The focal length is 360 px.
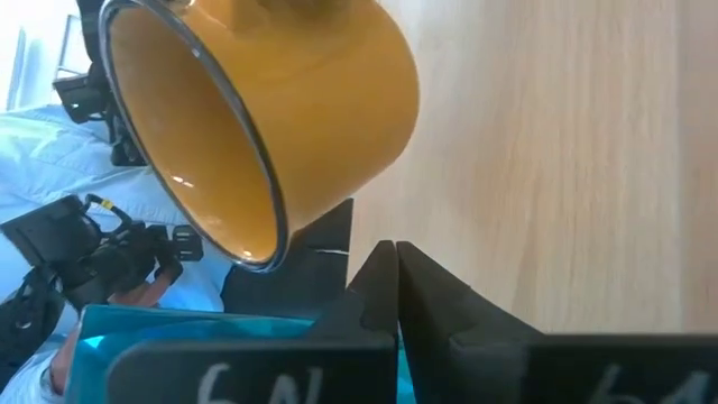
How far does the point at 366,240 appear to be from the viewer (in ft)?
0.875

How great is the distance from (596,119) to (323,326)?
0.142m

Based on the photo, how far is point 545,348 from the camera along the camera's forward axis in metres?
0.035

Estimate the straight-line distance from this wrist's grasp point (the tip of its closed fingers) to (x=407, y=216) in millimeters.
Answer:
125

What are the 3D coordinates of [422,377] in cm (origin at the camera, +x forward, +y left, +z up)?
(7.4, -1.3, -3.6)

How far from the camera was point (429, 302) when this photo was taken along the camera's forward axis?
0.070 m

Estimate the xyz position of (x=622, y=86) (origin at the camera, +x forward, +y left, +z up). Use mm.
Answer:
(139, -101, 44)

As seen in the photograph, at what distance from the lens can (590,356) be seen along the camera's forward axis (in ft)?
0.114

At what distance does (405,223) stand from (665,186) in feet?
0.440

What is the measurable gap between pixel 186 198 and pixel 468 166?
0.452 feet

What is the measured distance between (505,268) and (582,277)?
0.034 meters

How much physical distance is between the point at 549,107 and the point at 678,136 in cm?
5.0

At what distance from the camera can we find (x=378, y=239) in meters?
0.254

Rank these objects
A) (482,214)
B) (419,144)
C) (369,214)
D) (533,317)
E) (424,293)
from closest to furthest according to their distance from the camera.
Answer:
(424,293) < (533,317) < (482,214) < (419,144) < (369,214)

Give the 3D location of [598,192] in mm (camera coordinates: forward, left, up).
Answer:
(141, -93, 4)

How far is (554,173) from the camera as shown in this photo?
15.6 centimetres

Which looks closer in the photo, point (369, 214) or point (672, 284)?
point (672, 284)

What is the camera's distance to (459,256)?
193 mm

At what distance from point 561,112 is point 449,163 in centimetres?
6.4

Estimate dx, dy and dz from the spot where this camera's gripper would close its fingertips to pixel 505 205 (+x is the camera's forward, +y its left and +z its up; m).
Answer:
(0.065, -0.059, 0.017)

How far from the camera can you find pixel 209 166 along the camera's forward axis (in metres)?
0.147

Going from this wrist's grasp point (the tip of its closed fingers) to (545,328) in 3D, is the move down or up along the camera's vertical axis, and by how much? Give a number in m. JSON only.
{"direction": "down", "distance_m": 0.034}

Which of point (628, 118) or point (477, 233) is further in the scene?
point (477, 233)

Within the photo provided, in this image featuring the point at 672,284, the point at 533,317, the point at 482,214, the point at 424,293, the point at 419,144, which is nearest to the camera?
the point at 424,293

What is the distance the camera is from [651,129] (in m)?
0.129

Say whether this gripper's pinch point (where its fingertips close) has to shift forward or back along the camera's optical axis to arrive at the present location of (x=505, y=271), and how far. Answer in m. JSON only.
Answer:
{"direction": "forward", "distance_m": 0.060}

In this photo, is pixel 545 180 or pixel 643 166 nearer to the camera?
pixel 643 166
